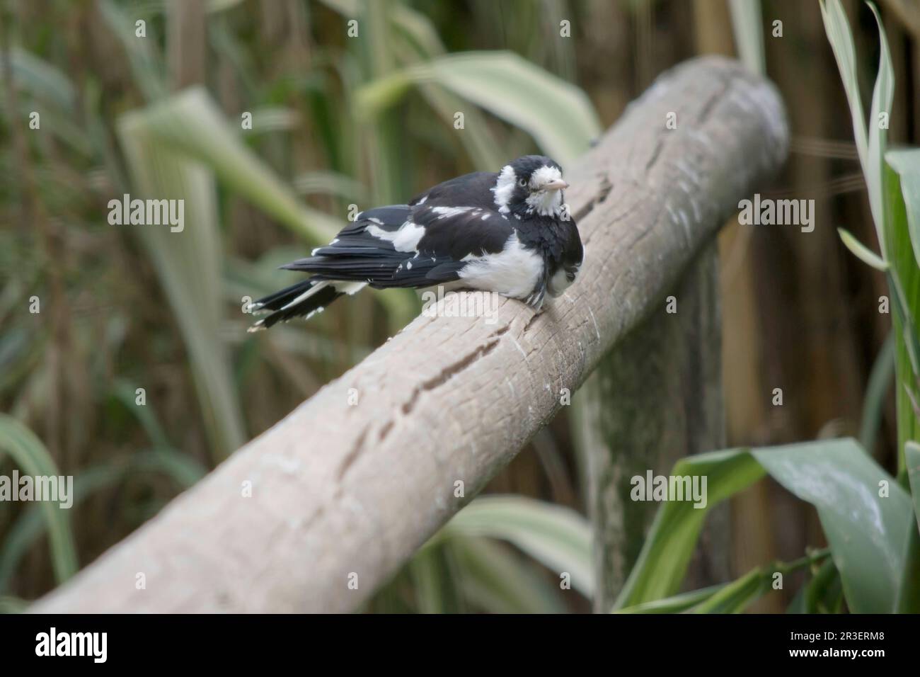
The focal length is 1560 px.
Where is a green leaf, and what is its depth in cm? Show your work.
Location: (187, 258)
Edge pixels: (153, 109), (231, 451)
Span in the image = √((231 − 153)² + (451 − 109)²) = 351 px
True span ≈ 35.3 cm
Distance = focal length × true span / span in the image = 1560 × 35.3 / 351 = 156.9 cm
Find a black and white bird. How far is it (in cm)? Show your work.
Location: (448, 243)
Edge pixels: (252, 304), (567, 216)
Span in the image = √((567 − 252)² + (304 − 216)²) = 327 px
True span ≈ 26.1 cm
Distance = focal length × true span / span in the image = 1560 × 26.1 / 327 = 124.5 cm
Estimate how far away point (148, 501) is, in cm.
203.0
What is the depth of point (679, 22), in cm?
204.9
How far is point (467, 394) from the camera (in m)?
0.974
